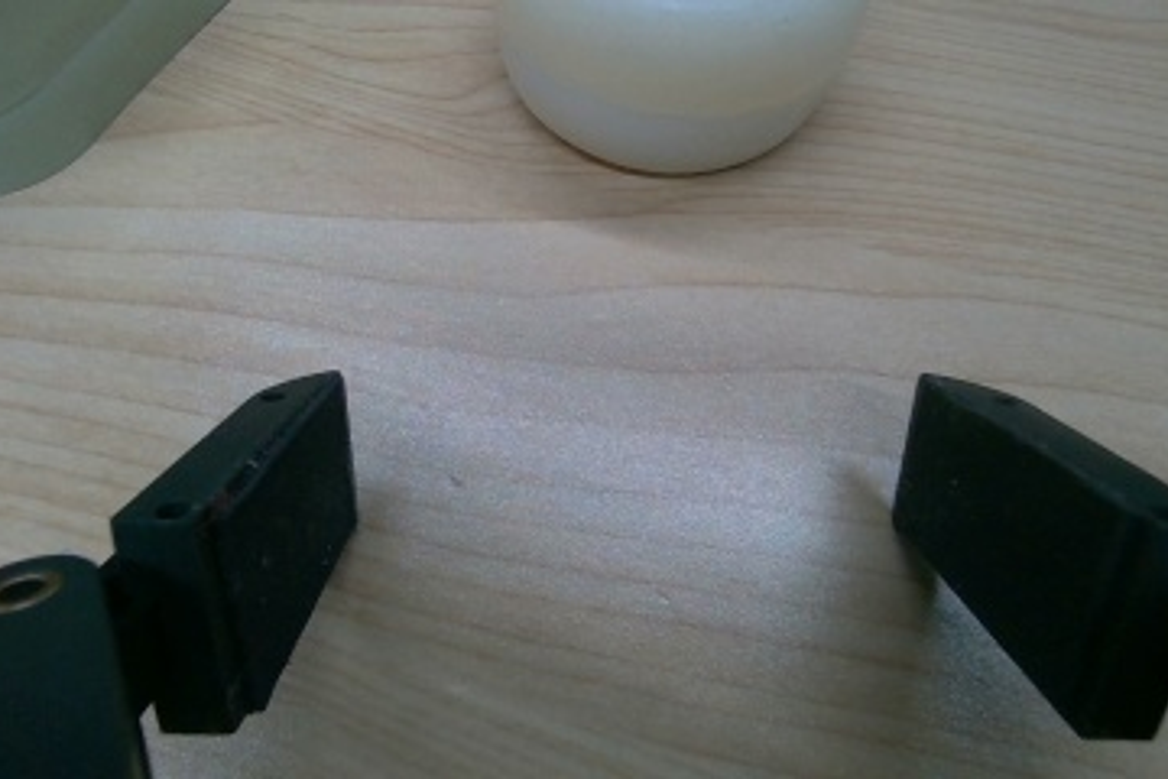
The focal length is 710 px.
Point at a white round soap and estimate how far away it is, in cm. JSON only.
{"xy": [676, 86], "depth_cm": 11.0}
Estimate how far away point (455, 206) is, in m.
0.129
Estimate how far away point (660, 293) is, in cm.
12.0
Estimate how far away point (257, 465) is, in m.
0.068
